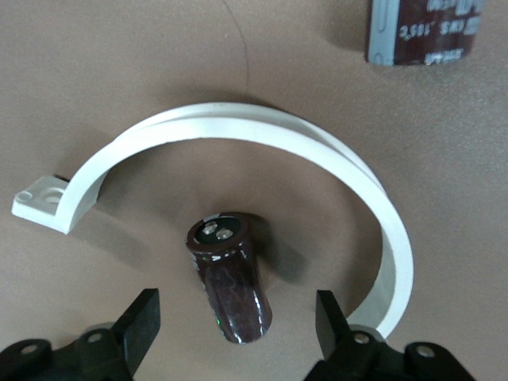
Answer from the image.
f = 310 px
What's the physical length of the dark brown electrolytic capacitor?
about 66 mm
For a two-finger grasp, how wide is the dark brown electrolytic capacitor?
about 26 mm
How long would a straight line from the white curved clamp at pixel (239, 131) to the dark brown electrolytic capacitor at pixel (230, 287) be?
about 72 mm
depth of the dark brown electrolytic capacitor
about 138 mm
